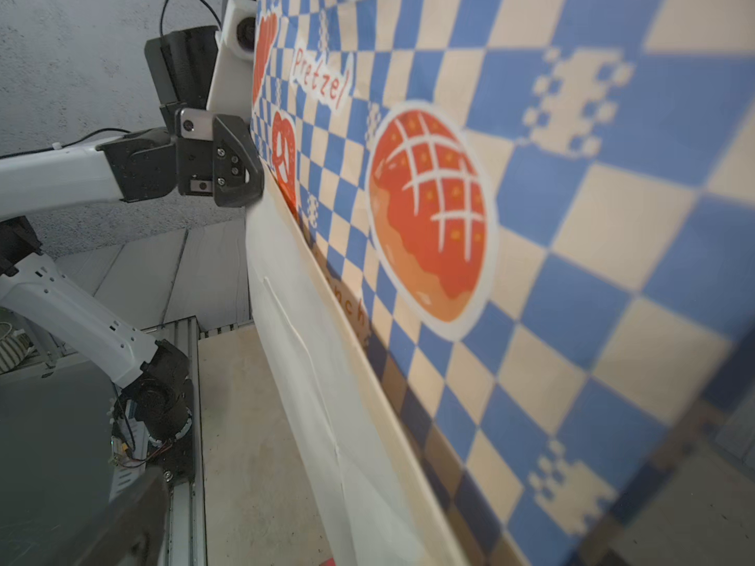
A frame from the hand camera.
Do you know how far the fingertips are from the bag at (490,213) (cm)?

7.4

